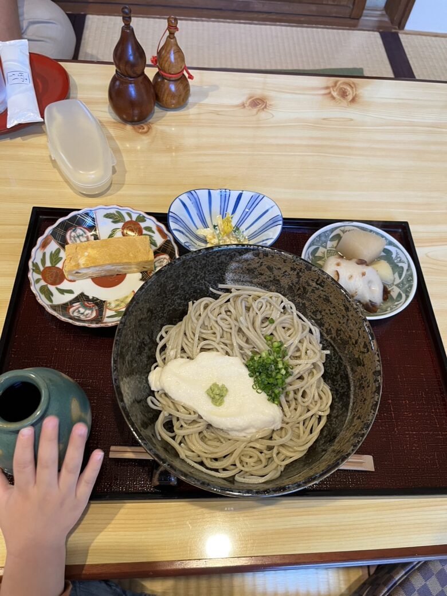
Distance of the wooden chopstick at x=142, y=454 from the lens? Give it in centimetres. 51.7 cm from the camera.
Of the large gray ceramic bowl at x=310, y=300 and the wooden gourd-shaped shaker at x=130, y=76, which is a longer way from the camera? The wooden gourd-shaped shaker, I'd say.
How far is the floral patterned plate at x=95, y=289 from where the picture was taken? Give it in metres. It's roughly 0.604 m from the lens.
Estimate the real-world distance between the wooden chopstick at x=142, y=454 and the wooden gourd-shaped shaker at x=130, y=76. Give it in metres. That's roughly 0.396 m.
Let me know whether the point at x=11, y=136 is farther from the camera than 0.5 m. yes
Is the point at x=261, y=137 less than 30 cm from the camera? no
